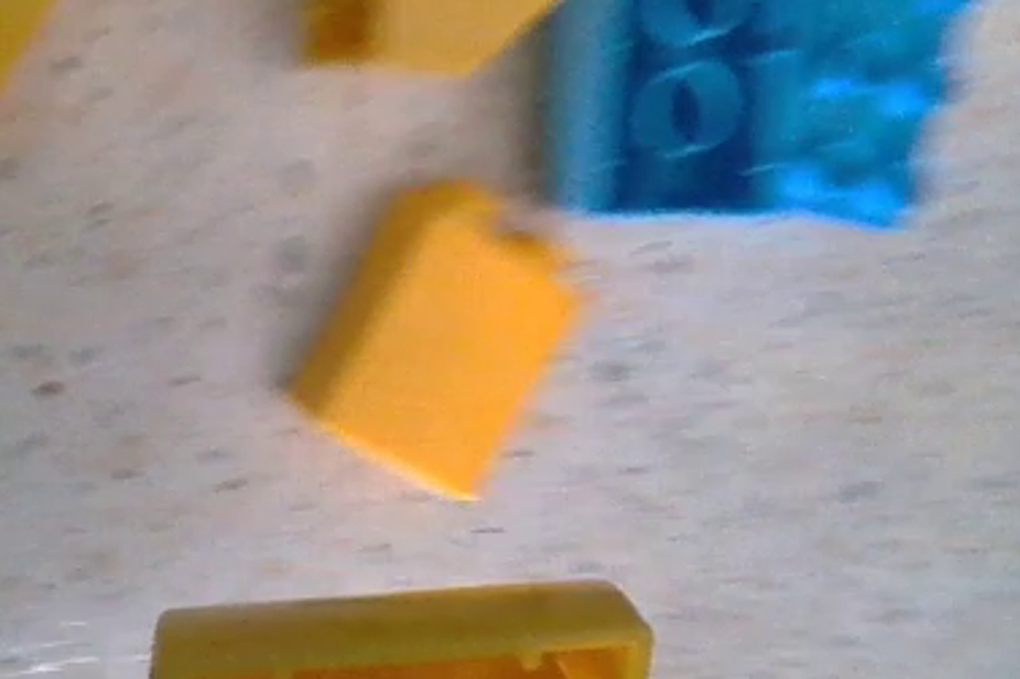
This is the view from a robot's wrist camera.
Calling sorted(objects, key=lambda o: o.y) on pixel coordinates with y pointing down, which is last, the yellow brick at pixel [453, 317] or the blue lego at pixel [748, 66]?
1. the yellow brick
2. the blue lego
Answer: 1
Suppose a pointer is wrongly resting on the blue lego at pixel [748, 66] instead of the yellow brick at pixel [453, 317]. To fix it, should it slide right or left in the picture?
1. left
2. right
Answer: 1
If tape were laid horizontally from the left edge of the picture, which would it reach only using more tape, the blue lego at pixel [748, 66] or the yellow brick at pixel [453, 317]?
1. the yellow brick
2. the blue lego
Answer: 2
